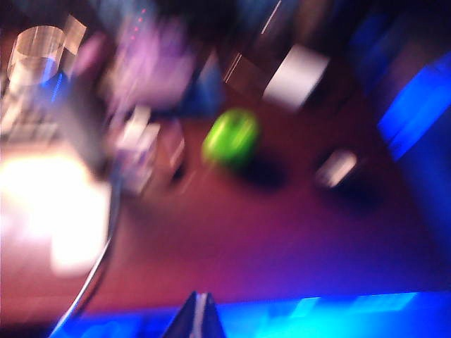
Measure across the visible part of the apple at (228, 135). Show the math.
Actual span: about 7.2 cm
Edges: (210, 129), (254, 145)
Span in pixels = sqrt((254 - 210)^2 + (145 - 129)^2) = 47 px
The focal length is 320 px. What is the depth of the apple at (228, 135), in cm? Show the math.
Distance = focal length * actual span / span in pixels = 320 * 7.2 / 47 = 49.0 cm
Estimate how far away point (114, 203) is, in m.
0.47
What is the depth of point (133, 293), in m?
0.41
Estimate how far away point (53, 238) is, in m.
0.44
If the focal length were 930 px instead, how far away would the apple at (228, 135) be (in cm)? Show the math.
Distance = focal length * actual span / span in pixels = 930 * 7.2 / 47 = 142.5 cm
